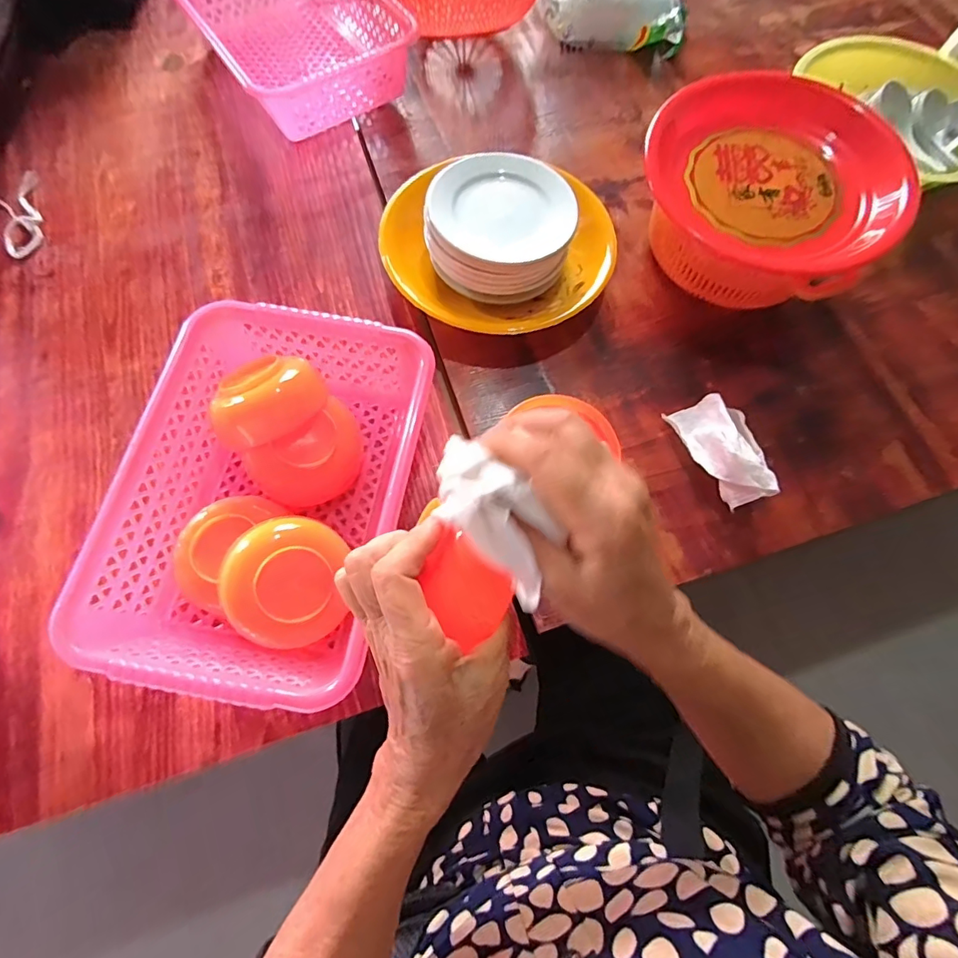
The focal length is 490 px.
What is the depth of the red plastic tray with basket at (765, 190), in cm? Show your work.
Endpoints: (647, 185), (920, 185)
True size ≈ 28.9 cm
Size in pixels = 920 - 647 = 273 px
Depth = focal length * true size / size in pixels = 490 * 28.9 / 273 = 51.9 cm
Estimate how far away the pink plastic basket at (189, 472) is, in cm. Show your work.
Endpoints: (282, 305), (189, 696)
True size ≈ 33.6 cm
Size in pixels = sqrt((282 - 189)^2 + (696 - 305)^2) = 402 px
Depth = focal length * true size / size in pixels = 490 * 33.6 / 402 = 41.0 cm
